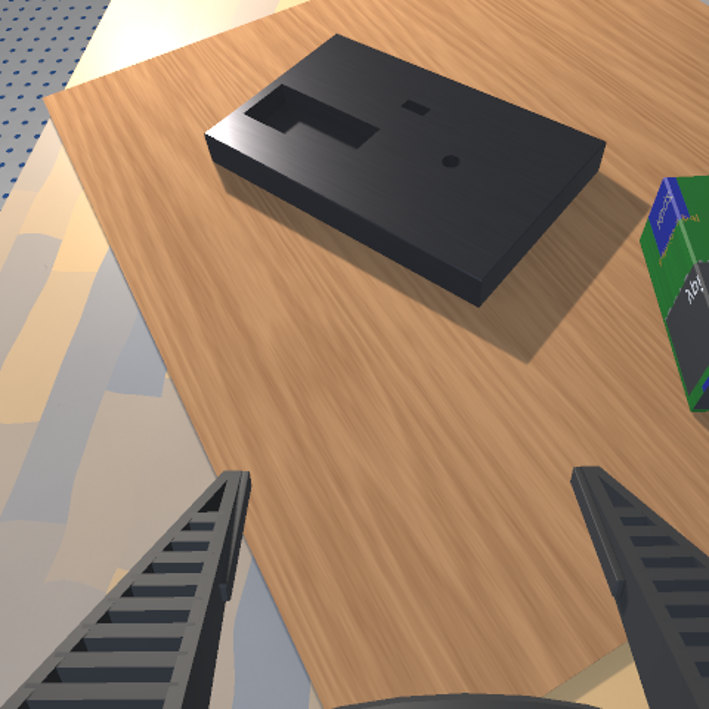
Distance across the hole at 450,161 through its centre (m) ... 0.007 m
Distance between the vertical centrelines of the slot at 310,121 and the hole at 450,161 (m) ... 0.065 m
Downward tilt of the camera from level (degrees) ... 56 deg
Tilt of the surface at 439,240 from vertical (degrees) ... 90 deg
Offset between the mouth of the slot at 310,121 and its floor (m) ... 0.011 m
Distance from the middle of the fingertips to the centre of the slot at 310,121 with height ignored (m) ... 0.182 m
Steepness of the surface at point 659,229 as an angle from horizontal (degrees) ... 90 deg
